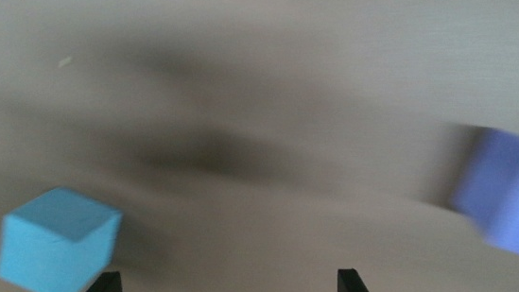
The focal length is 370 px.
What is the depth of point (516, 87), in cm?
23.8
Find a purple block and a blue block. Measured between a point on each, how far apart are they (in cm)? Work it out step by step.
Purple block: pixel (513, 203), depth: about 19.9 cm
Blue block: pixel (56, 243), depth: about 26.9 cm
Gap in the image plane: about 29.2 cm
Depth gap = 26.9 - 19.9 = 7.0 cm
Distance = sqrt(gap in the image plane^2 + depth gap^2) = sqrt(29.2^2 + 7.0^2) = 30.0 cm
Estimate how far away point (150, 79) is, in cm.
28.5
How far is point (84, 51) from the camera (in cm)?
28.9
